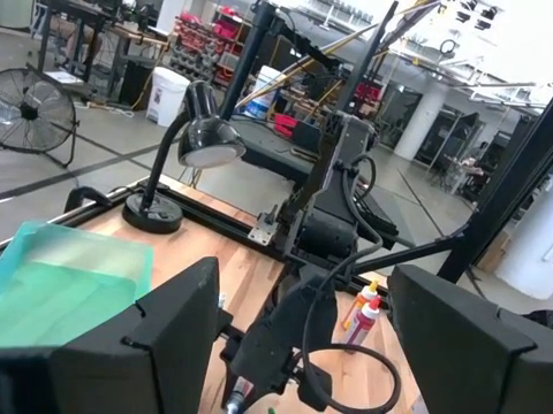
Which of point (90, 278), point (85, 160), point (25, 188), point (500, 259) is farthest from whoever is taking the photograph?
point (500, 259)

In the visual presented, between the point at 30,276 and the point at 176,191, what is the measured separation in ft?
1.43

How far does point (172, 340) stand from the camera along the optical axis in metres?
0.06

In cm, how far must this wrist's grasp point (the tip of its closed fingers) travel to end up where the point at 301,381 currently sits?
34.4

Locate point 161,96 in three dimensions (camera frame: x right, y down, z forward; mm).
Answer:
(-1159, -1121, 3764)

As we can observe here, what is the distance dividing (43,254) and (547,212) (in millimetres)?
4168

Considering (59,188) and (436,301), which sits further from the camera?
(59,188)

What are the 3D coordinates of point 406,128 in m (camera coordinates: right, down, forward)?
(1.623, -0.989, 4.695)

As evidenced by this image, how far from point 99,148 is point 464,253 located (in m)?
3.00

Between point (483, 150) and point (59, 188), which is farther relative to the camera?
point (483, 150)

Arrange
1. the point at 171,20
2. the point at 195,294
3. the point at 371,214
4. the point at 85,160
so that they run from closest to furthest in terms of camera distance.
the point at 195,294 → the point at 371,214 → the point at 85,160 → the point at 171,20

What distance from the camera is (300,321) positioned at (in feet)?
1.14

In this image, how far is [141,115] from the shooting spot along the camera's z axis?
414.0cm

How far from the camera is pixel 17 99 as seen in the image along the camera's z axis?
230.5 centimetres

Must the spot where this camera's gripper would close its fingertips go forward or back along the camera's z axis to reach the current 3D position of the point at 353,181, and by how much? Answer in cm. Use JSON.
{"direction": "forward", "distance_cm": 35.1}

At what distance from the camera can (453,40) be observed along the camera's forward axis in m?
4.19

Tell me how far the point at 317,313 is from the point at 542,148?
18.96 inches

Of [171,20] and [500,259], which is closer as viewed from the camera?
[500,259]

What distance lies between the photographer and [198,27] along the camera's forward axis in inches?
150.43

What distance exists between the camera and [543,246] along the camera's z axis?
11.579 ft

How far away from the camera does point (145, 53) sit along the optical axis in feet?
13.02

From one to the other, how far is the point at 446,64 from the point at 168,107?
10.295 feet

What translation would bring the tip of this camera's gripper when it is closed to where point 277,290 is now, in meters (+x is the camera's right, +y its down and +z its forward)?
(-0.009, 0.068, 0.283)

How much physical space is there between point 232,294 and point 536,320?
651 mm

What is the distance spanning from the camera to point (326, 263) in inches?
16.05

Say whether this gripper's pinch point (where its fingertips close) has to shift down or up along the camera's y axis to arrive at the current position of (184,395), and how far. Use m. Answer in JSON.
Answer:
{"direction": "down", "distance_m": 0.017}

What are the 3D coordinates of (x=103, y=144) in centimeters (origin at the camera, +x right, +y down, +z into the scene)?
(-143.8, -52.0, 307.5)
